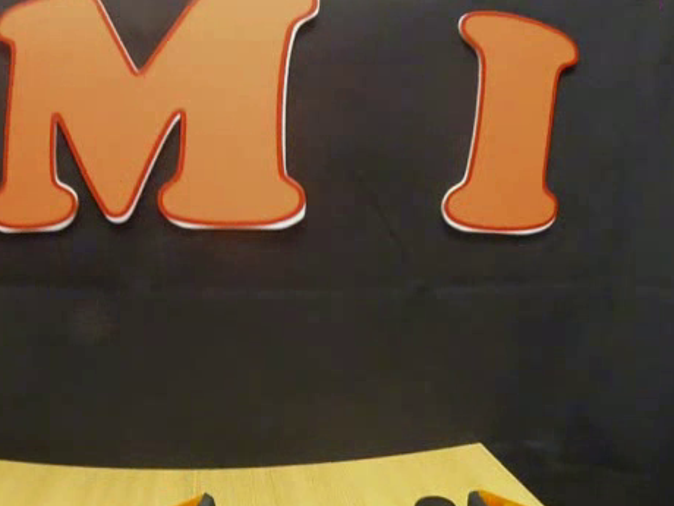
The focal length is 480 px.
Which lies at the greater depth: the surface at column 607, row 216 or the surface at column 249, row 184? The surface at column 607, row 216.
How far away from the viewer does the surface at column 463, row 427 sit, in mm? 609 millimetres.
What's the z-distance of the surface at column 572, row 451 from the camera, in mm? 627 millimetres.
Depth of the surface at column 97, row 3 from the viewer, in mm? 382 millimetres.
